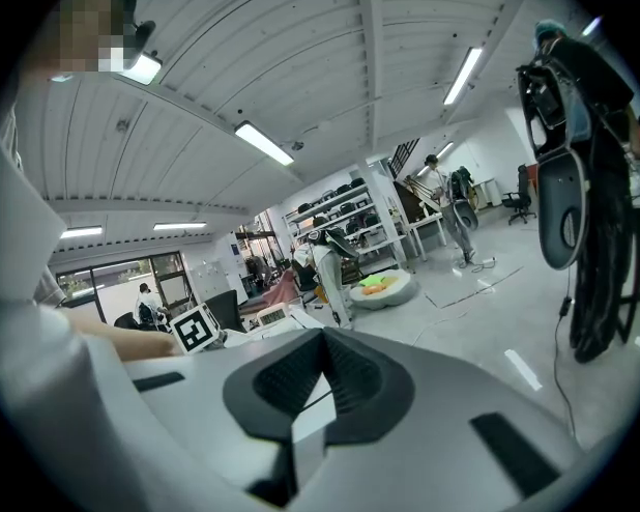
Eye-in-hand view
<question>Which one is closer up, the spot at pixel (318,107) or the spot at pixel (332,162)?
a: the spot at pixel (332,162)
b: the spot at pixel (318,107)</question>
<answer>b</answer>
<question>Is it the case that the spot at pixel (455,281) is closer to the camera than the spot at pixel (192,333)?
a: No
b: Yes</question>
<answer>a</answer>
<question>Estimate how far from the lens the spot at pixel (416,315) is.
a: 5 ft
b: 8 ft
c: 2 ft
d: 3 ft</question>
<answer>a</answer>
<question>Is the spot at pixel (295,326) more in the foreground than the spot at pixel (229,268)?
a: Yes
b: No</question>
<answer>a</answer>
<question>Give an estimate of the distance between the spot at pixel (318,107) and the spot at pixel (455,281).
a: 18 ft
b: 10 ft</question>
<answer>b</answer>
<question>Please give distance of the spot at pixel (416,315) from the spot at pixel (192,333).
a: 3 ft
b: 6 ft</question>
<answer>b</answer>
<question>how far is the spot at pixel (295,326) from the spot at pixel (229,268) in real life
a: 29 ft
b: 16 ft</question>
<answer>b</answer>
